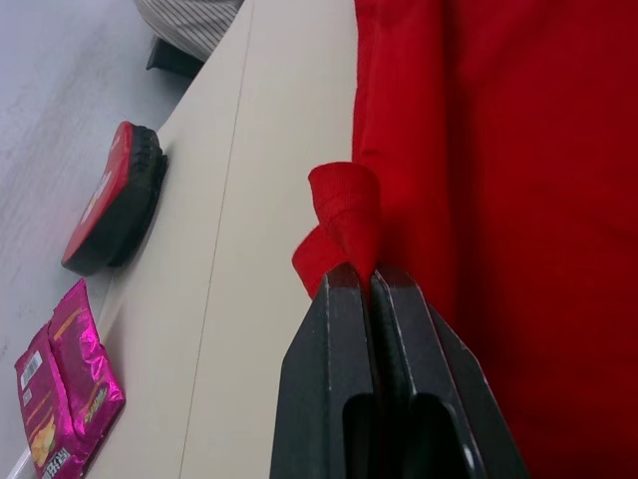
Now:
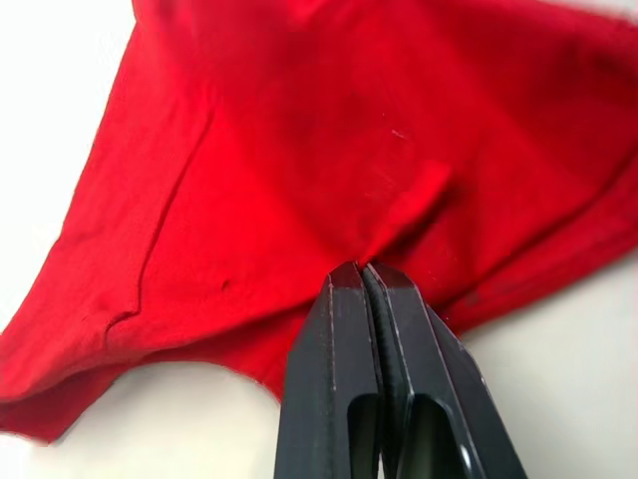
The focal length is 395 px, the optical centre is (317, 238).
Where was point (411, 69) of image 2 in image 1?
out of view
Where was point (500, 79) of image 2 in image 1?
out of view
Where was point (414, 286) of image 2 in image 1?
on the gripper
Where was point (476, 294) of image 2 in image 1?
moved
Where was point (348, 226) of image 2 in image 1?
moved
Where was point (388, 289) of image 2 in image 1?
on the gripper
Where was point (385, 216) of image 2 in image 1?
moved
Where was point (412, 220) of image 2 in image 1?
moved
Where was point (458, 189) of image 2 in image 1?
moved
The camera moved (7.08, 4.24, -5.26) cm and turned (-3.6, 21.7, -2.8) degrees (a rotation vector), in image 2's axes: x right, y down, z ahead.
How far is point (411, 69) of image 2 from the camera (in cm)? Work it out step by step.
Same point in image 1: out of view, so can't triangulate
Depth by eye ≈ 11.7 cm
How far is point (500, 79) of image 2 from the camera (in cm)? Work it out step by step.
Same point in image 1: out of view, so can't triangulate
Depth by eye ≈ 10.4 cm
